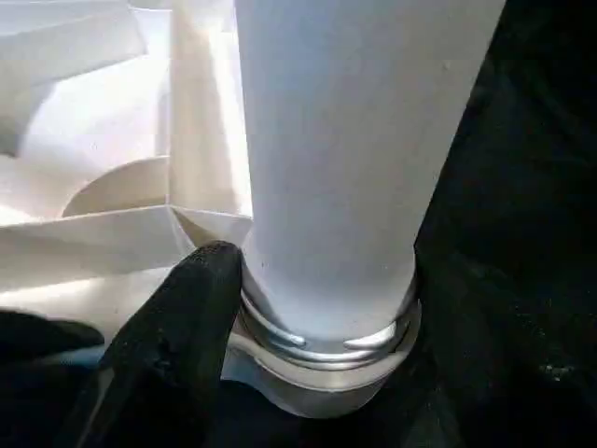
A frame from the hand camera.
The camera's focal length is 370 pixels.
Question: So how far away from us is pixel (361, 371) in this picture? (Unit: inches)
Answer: 3.6 in

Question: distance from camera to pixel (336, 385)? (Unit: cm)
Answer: 9.1 cm

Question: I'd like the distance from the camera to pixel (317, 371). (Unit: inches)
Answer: 3.6 in

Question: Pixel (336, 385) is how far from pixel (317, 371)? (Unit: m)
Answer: 0.006 m

